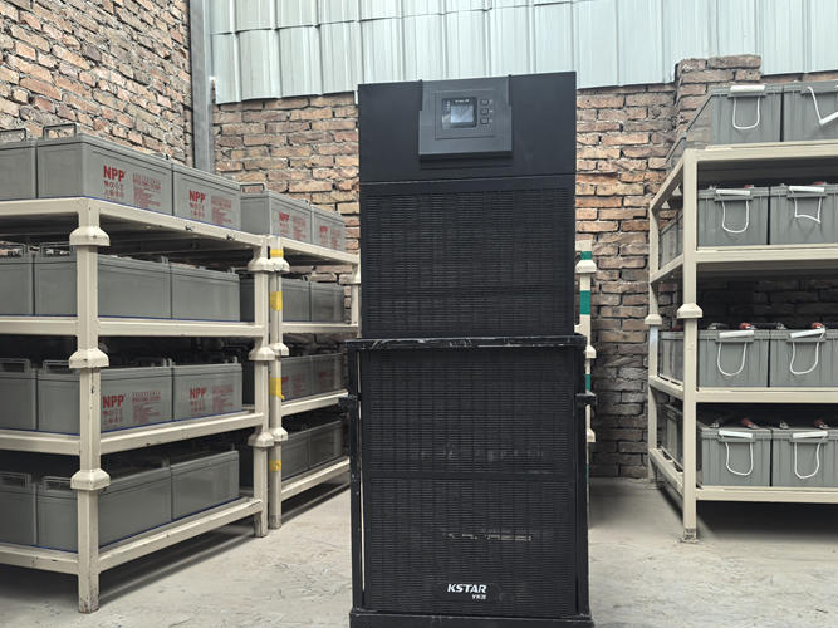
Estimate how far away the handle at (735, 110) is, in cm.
277.9
